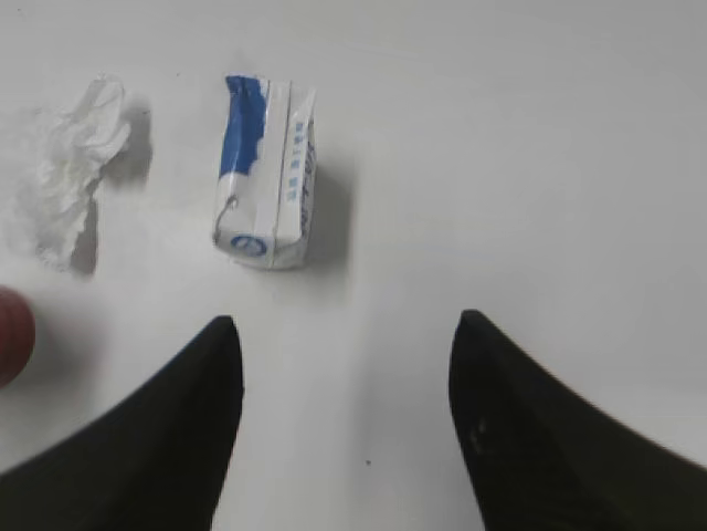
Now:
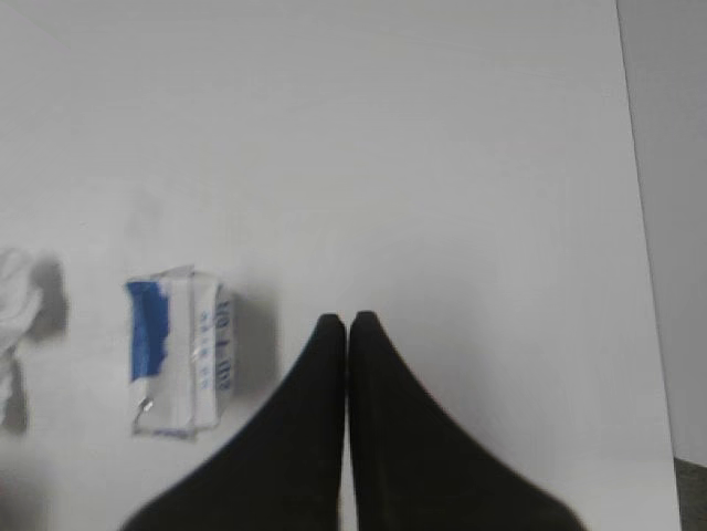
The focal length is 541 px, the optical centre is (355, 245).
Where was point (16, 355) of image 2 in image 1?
[94, 195]
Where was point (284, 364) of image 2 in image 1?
[357, 245]
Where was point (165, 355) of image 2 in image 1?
[256, 157]
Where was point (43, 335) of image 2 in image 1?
[123, 180]
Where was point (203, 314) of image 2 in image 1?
[298, 124]
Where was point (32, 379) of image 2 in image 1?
[107, 221]
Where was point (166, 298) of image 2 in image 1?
[264, 98]
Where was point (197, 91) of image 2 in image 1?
out of view
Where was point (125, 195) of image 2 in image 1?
[217, 53]
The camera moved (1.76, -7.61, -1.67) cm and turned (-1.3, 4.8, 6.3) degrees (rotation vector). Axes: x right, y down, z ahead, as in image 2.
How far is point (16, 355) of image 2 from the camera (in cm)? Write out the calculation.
Same point in image 1: (94, 195)
Lens distortion: small
Corrected for the turn = (94, 195) rotated by (1.3, -4.8, -6.3) degrees = (30, 213)
Parallax in y = 213 - 355 = -142 px
Pixels from centre = 213 - 245 = -32 px
Depth = (focal length × move down - pixels from centre × move ahead) / parallax = (541 × (-7.61) - (-32) × (-1.67)) / (-142) = (-4117.01 - 53.44) / (-142) = -4170.45 / (-142) = 29.4 cm
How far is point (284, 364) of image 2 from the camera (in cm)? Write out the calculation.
Same point in image 1: (357, 245)
Lens distortion: small
Corrected for the turn = (357, 245) rotated by (1.3, -4.8, -6.3) degrees = (311, 235)
Parallax in y = 235 - 364 = -129 px
Pixels from centre = 235 - 245 = -10 px
Depth = (focal length × move down - pixels from centre × move ahead) / parallax = (541 × (-7.61) - (-10) × (-1.67)) / (-129) = (-4117.01 - 16.7) / (-129) = -4133.71 / (-129) = 32.0 cm
